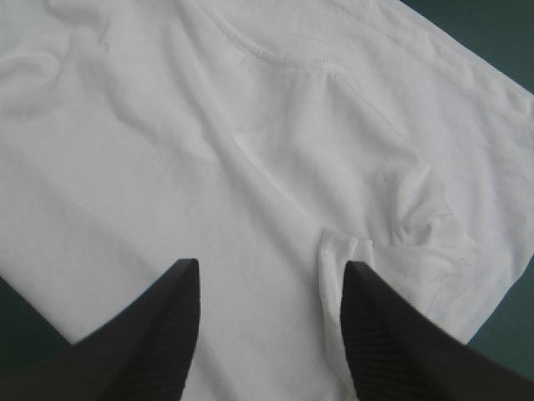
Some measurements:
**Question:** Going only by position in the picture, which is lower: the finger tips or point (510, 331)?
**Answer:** point (510, 331)

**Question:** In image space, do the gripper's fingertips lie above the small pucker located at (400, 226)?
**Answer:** no

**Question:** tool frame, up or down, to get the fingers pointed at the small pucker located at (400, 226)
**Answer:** down

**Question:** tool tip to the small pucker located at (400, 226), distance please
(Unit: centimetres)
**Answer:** 16 centimetres

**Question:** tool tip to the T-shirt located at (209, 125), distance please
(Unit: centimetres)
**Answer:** 20 centimetres

